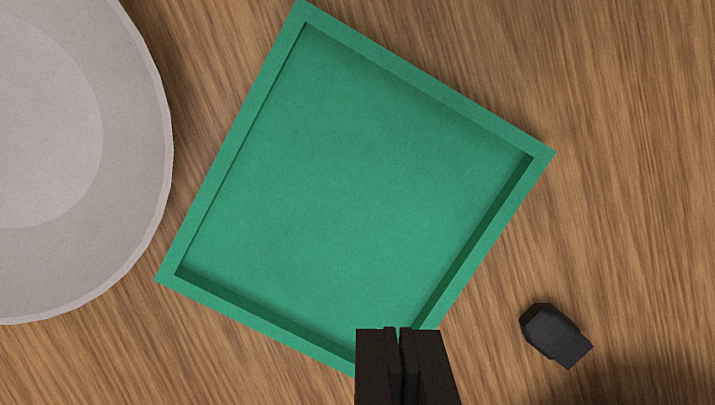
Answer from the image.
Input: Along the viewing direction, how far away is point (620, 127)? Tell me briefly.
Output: Around 22.0 cm.
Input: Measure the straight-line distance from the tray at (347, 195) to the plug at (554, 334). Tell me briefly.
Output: About 10.6 cm apart.
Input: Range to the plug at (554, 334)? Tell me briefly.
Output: Looks like 23.1 cm.
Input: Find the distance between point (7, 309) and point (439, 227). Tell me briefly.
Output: It comes to 17.5 cm.
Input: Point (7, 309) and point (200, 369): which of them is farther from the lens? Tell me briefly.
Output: It's point (200, 369).
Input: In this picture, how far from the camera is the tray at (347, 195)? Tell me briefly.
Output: I'd estimate 22.3 cm.
